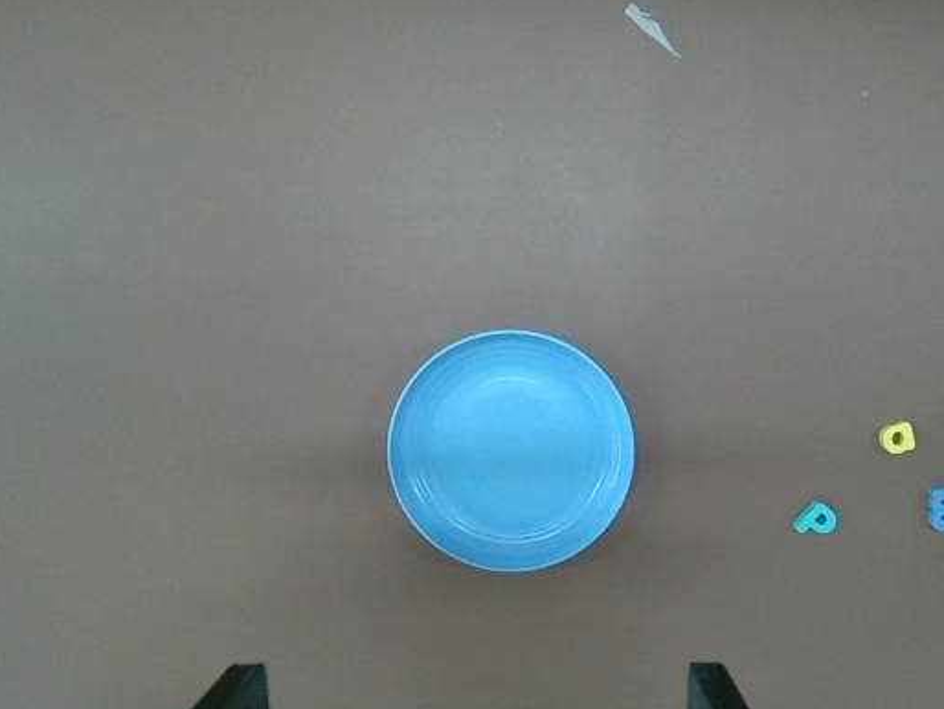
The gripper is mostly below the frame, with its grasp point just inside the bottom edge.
What's the approach-axis offset to the blue plate at x=509, y=428 from the fingertips? [inches]
16.7 inches
